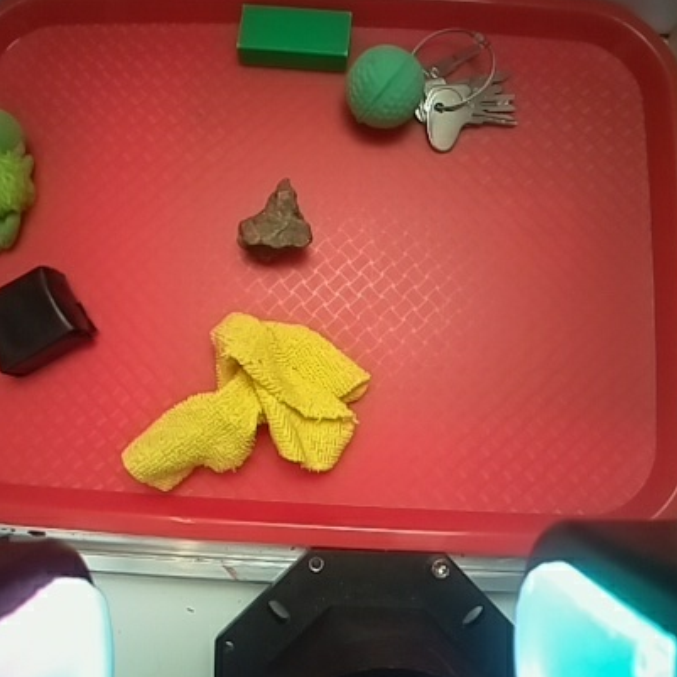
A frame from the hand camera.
<question>What's the minimum gripper opening that fits around the green ball (mm)? Roughly is fine.</question>
<answer>39</answer>
<question>Looking at the picture, what's the actual width of the green block (mm)? Roughly is fine.</question>
<answer>33</answer>
<question>Report the longest visible dimension of the green block. (in mm) Roughly is fine.</question>
<answer>61</answer>
<question>Taking depth into account, what's the distance between the tray seen at (672, 301) and the green block seen at (294, 37) (mm)? Roughly is fine.</question>
<answer>246</answer>
